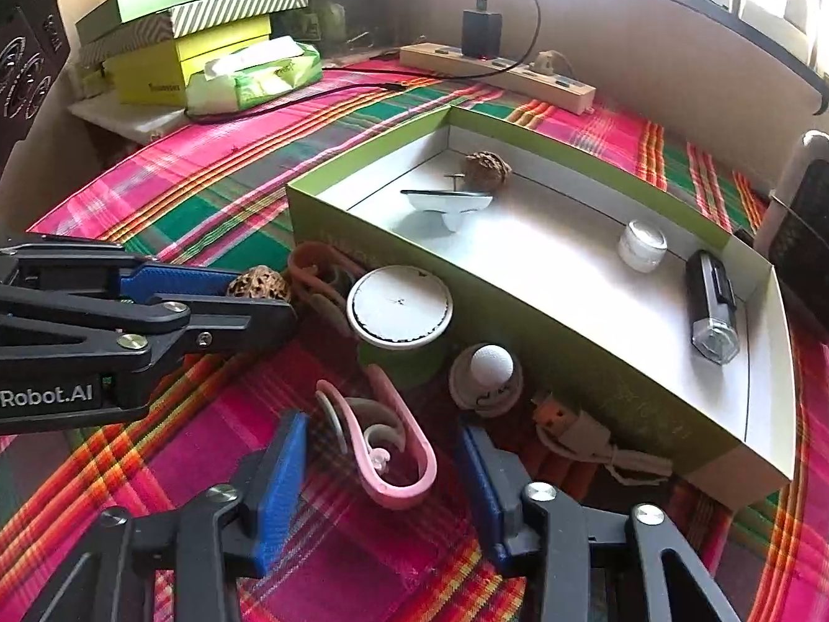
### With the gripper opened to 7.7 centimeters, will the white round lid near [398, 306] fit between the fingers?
Yes.

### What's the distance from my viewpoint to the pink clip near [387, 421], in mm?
116 millimeters.

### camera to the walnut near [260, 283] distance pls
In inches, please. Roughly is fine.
5 inches.

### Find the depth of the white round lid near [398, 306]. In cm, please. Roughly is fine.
12 centimeters.

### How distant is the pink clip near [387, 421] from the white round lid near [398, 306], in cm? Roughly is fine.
4 centimeters.

